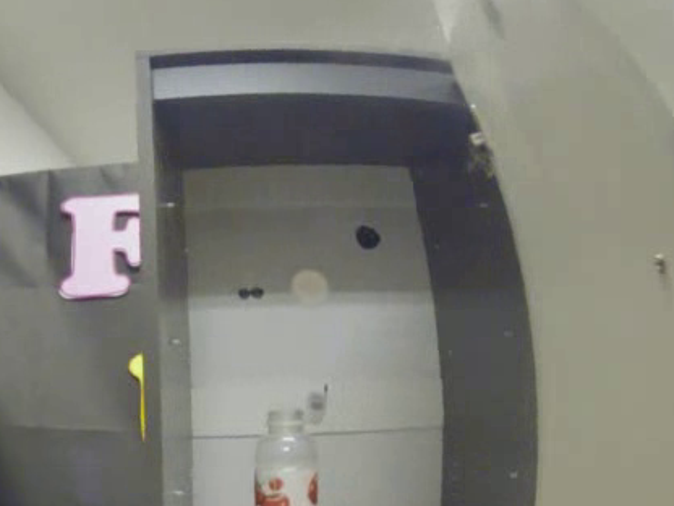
How far is the spot at x=422, y=343 from where the picture was taken?
(1) 1.132 m (2) 0.795 m (3) 1.610 m

2

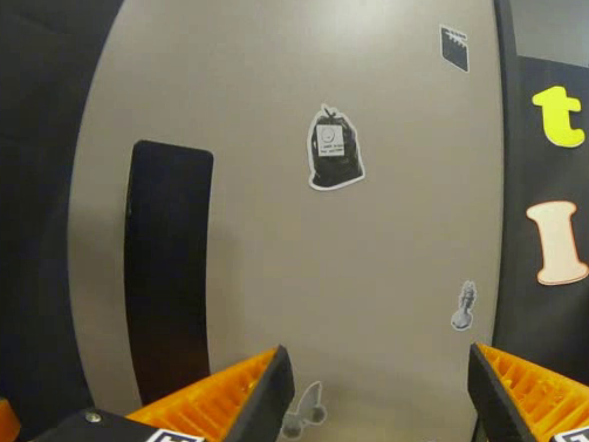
How far is the spot at x=452, y=192 from where the picture was taken?
(1) 0.274 m (2) 0.173 m

1

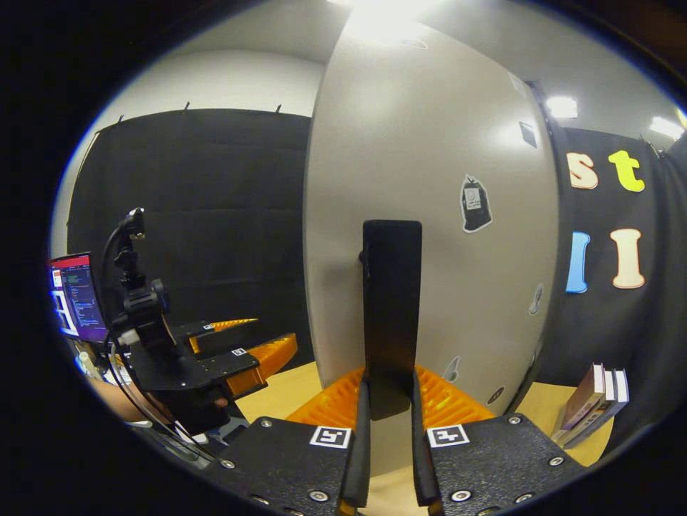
How far is the spot at x=406, y=254 from where the picture was taken?
(1) 0.078 m (2) 0.110 m

2

